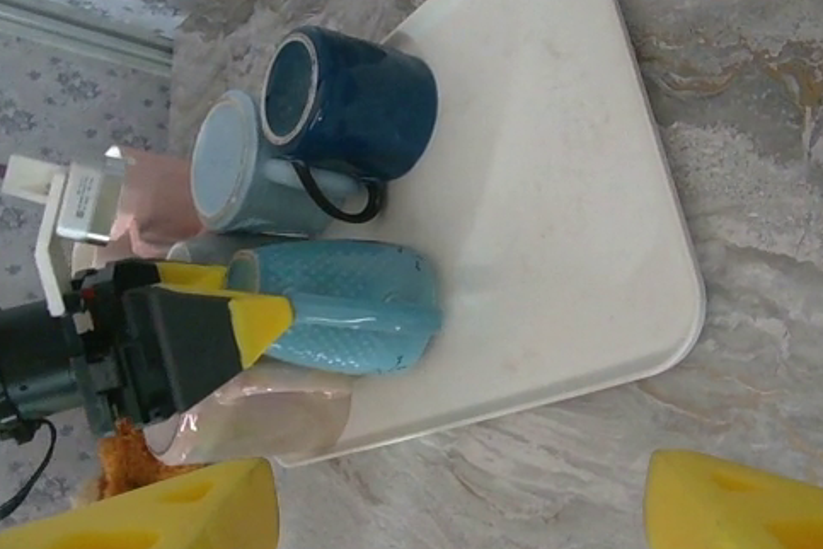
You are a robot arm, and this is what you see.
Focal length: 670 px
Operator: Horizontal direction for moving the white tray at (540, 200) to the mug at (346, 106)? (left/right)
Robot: Left.
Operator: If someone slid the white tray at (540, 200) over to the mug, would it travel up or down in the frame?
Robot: Up.
